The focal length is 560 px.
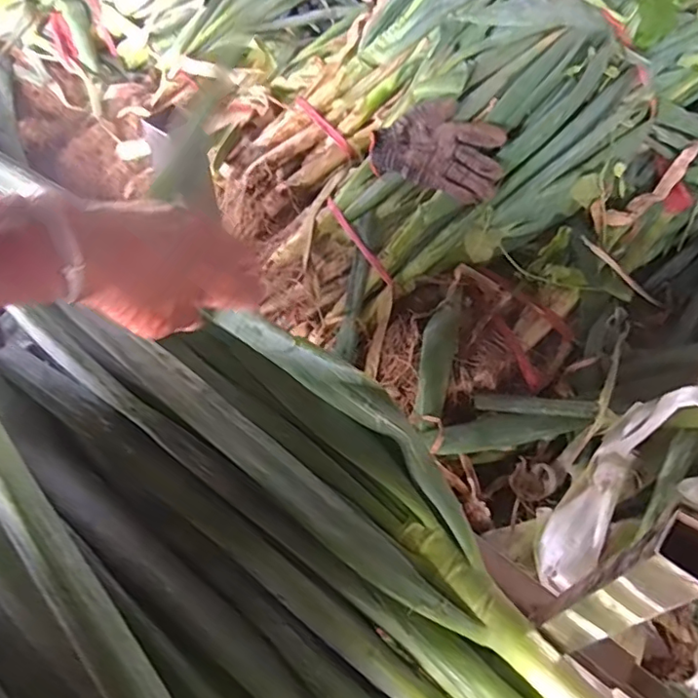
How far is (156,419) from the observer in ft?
1.24

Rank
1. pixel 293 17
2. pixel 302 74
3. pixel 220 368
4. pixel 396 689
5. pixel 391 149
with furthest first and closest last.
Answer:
pixel 293 17 → pixel 302 74 → pixel 391 149 → pixel 220 368 → pixel 396 689

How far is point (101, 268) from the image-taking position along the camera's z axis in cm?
26.3

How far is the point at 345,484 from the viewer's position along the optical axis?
0.41m

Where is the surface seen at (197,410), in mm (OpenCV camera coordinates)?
(-103, 42, 382)

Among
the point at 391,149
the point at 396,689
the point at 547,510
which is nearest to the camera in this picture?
the point at 396,689

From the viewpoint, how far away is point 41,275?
0.25 metres

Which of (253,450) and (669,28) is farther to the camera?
(669,28)

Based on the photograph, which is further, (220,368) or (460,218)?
(460,218)

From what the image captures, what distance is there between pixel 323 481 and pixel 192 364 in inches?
5.05

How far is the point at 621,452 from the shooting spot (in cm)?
61.9

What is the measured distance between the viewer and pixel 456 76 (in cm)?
74.4

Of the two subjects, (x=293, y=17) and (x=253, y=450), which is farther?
(x=293, y=17)

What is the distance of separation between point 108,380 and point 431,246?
1.557ft

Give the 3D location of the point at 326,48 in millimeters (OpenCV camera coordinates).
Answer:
(-41, -535, 1002)

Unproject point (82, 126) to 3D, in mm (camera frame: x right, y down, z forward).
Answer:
(-484, -404, 1023)

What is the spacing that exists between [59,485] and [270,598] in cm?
15.7

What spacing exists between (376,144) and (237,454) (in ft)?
1.67

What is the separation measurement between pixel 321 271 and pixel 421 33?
16.60 inches

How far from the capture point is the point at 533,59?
749mm

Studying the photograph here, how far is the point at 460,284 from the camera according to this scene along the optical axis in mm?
746

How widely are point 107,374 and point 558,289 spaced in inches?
23.64

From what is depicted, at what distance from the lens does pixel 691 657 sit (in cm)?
57.0
